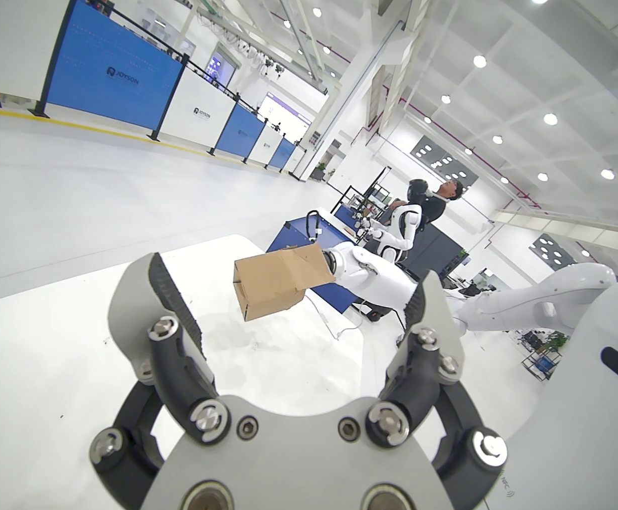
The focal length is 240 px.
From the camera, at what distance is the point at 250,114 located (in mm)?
4695

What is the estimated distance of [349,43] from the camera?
193.01 inches

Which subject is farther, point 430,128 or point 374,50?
point 430,128

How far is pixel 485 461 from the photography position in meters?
0.06

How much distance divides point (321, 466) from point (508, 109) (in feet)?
20.37

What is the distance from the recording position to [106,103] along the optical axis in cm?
250.4

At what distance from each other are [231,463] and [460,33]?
5.46 m

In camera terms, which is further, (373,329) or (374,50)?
(374,50)

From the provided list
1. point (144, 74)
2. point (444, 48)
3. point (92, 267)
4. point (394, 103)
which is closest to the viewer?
point (92, 267)

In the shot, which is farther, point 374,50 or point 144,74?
point 374,50

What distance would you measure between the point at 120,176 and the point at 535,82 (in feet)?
18.20

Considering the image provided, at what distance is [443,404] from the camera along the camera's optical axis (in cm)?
7.7

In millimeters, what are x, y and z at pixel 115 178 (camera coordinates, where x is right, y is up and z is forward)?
(-1673, 671, 1948)

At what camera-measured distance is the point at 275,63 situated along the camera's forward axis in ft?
19.18

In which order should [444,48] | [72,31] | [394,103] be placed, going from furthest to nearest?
[394,103] → [444,48] → [72,31]

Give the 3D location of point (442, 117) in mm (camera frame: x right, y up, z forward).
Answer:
(3362, 3453, 6078)

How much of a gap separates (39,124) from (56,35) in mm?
794

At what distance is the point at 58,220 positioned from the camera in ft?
4.06

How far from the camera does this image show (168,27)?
3.55 m

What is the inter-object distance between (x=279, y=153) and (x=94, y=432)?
664.8 cm

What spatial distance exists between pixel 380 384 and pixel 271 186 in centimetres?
438.4

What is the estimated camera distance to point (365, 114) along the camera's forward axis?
6.64 m

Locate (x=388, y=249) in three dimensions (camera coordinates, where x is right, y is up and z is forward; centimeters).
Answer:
(80.7, 5.8, 248.1)
